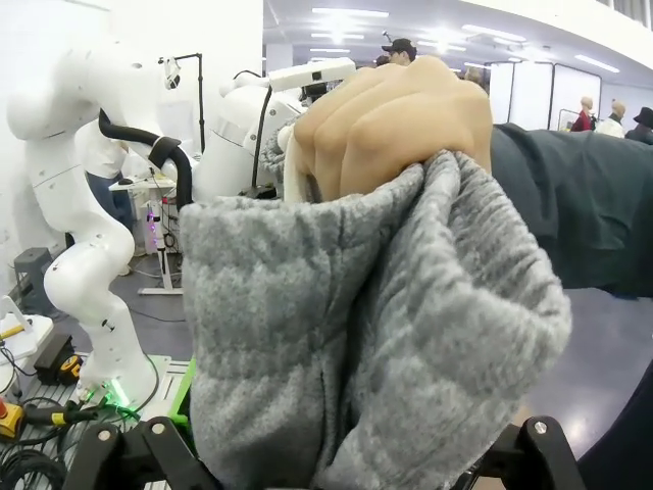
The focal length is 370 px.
The distance from the camera to the spot at pixel [40, 233] is two hundred sixty-three centimetres.
Relative to the camera, the spot at pixel [196, 60] sits at a depth of two hundred nineteen centimetres.
The camera depth at the spot at pixel [235, 108] is thirty-eight centimetres.
A straight line from the spot at pixel [196, 60] to the spot at pixel [488, 375] would be two hundred sixty-eight centimetres long.
In terms of distance to the camera, between the spot at pixel [488, 375] and the spot at pixel [574, 379] the larger belongs to the spot at pixel [574, 379].
Measured in 3D, the distance from the spot at pixel [40, 233] to the spot at pixel [629, 391] is four hundred sixty-one centimetres.
Seen from the camera, the spot at pixel [629, 391] lies at a depth of one hundred fifty-five centimetres.
The spot at pixel [71, 146] is at a depth of fifty-five centimetres.
